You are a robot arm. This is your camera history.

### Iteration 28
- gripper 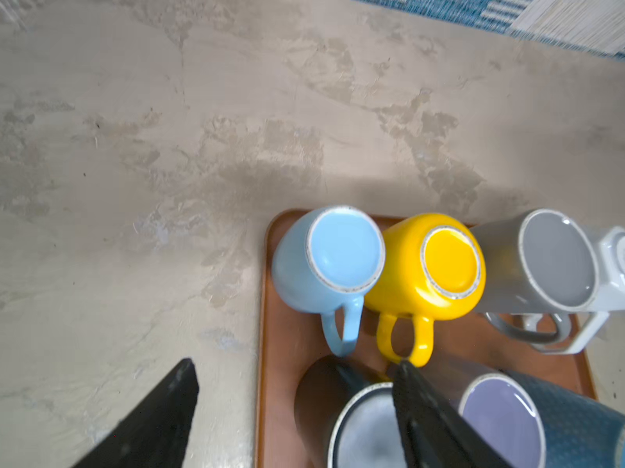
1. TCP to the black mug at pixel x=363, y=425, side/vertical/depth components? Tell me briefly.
Approximately 4.1cm right, 8.5cm down and 2.9cm forward.
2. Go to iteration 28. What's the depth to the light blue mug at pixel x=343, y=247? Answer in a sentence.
Its depth is about 17.9cm.

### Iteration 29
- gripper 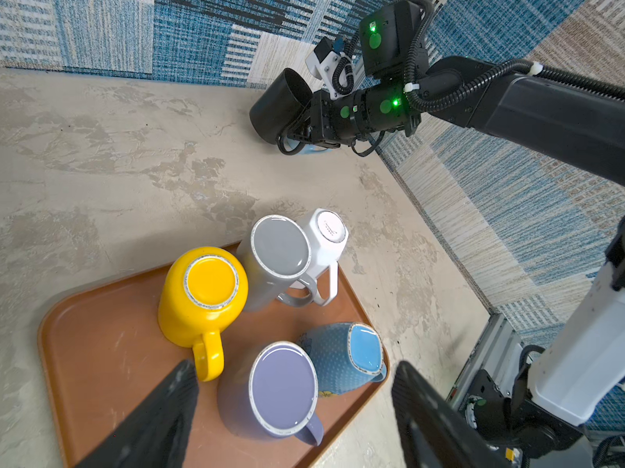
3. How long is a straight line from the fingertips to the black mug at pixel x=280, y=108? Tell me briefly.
My estimate: 42.3cm.
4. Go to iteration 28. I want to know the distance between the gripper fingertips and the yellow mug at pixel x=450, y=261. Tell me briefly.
15.6cm.
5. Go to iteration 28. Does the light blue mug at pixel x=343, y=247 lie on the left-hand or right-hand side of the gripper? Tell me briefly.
Should be right.
